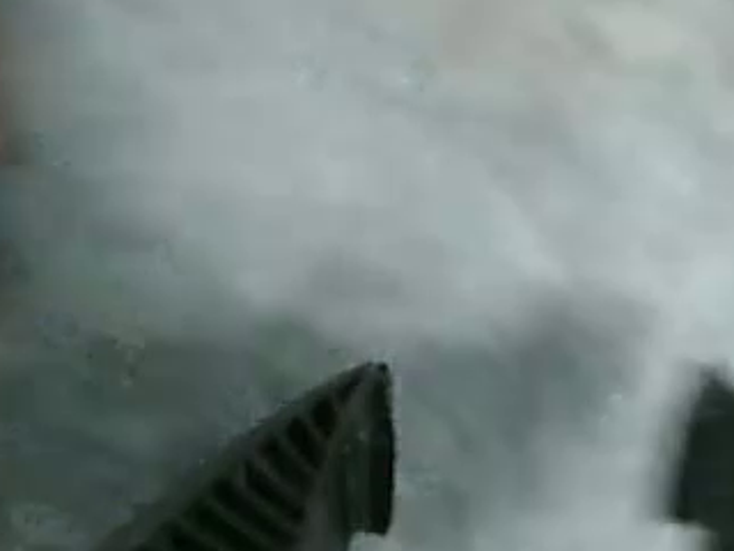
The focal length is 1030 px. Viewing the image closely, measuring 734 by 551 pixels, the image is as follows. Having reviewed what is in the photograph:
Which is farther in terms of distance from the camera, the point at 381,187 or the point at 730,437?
the point at 381,187

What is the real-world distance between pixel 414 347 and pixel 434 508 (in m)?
0.02

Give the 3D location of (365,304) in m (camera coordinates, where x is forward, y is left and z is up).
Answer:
(0.142, 0.000, -0.004)

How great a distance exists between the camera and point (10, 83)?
0.15 meters

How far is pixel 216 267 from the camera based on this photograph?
0.14 m

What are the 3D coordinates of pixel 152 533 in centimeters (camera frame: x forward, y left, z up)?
(9.8, 1.9, -2.3)

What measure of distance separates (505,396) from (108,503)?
0.05 meters

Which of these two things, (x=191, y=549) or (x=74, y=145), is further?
(x=74, y=145)

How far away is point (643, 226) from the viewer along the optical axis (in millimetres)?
141

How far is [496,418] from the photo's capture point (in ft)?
0.46

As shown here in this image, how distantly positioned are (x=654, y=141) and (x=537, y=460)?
47mm

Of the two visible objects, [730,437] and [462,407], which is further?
[462,407]

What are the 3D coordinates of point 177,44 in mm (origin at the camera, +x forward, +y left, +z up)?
(150, 27, 33)

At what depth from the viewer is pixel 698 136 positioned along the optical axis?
142mm

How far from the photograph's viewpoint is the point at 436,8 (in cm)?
14.8

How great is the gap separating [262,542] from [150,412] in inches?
1.87

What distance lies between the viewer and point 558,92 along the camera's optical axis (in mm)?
144

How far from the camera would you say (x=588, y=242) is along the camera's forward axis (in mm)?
141

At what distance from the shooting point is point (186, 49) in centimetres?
15.0

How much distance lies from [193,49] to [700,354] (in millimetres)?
83

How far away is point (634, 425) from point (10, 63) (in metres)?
0.10
